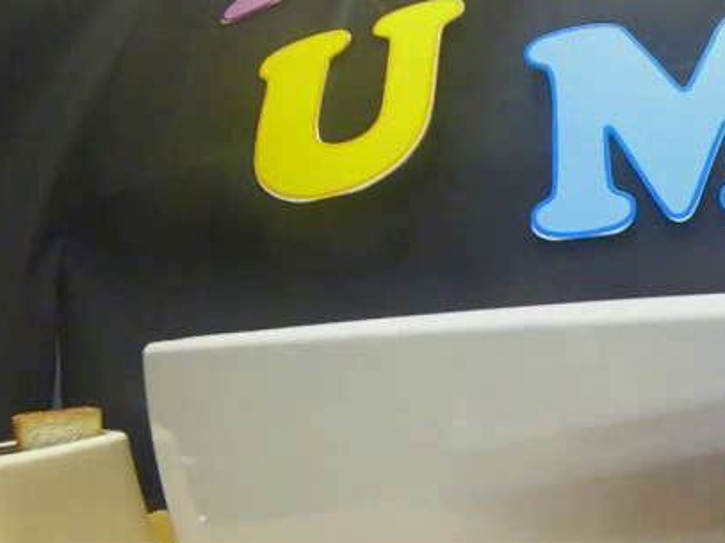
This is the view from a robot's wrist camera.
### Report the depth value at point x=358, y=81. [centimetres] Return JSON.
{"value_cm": 75.7}

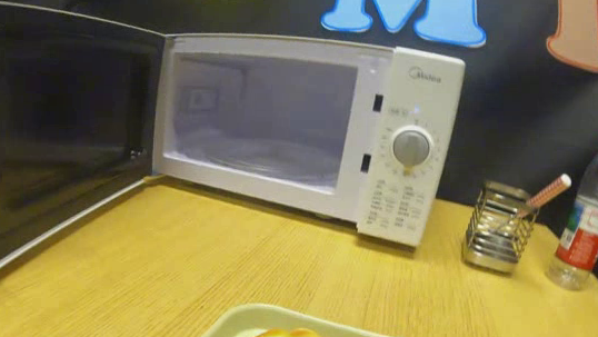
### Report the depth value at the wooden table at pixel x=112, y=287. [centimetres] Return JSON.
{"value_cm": 27.7}

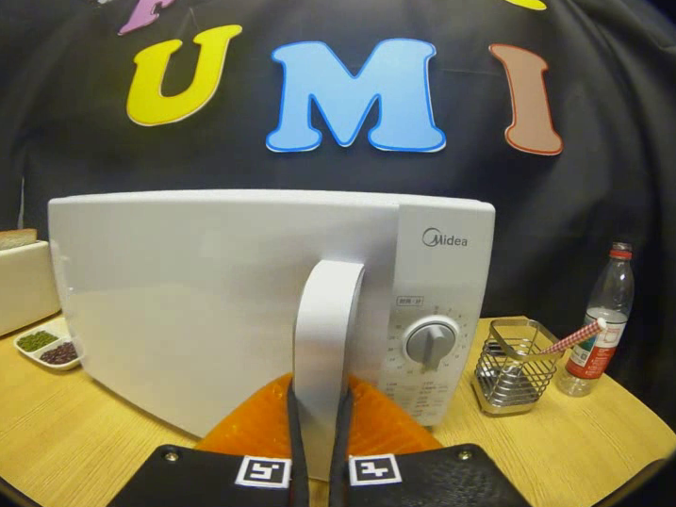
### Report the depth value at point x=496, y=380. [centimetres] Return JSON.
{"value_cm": 28.9}

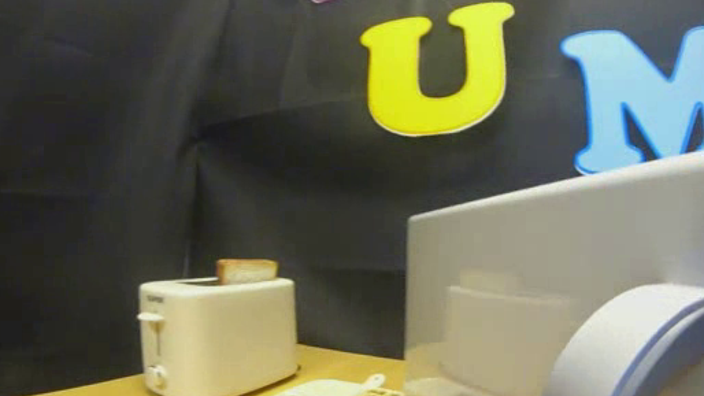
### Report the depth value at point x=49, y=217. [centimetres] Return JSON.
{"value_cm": 74.0}

